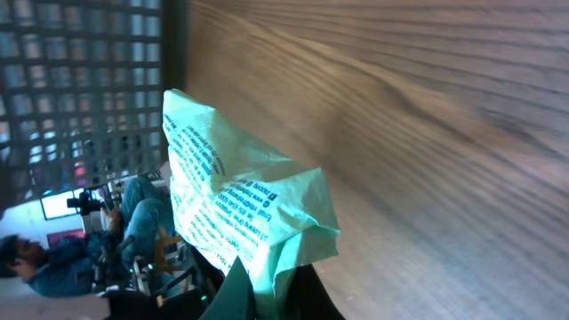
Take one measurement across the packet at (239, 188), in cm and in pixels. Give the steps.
Physical span: about 4.9 cm
Edges: (185, 240), (278, 152)
Span in the image = sqrt((278 - 185)^2 + (240 - 152)^2) = 128 px
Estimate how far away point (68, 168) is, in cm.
44.5
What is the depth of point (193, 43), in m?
0.425
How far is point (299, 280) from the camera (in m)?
0.071
